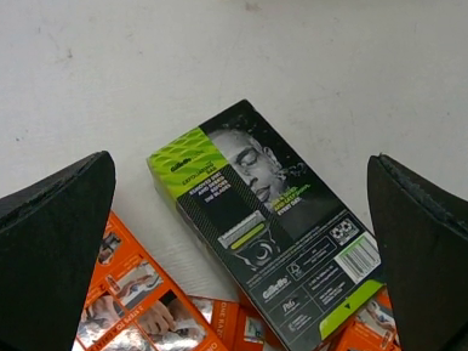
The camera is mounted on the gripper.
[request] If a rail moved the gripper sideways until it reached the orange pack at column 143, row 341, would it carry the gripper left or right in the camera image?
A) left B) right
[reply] A
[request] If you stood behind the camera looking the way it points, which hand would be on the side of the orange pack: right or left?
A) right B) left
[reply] B
